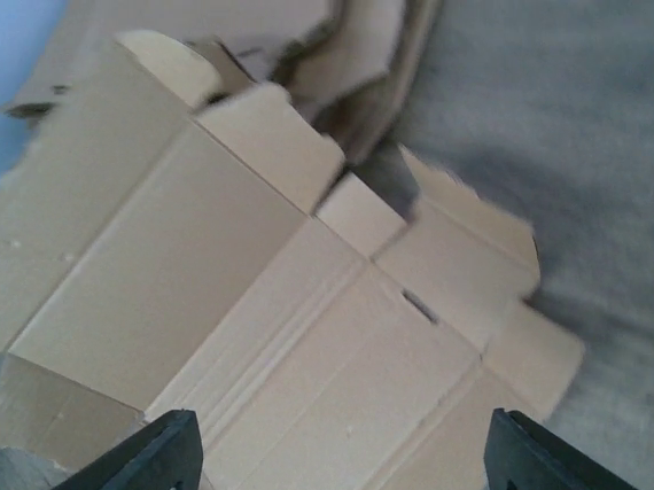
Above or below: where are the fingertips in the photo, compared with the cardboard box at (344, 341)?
below
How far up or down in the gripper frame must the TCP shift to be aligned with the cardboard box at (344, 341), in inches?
down 3.5
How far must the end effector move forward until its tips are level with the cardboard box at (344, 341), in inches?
6.7
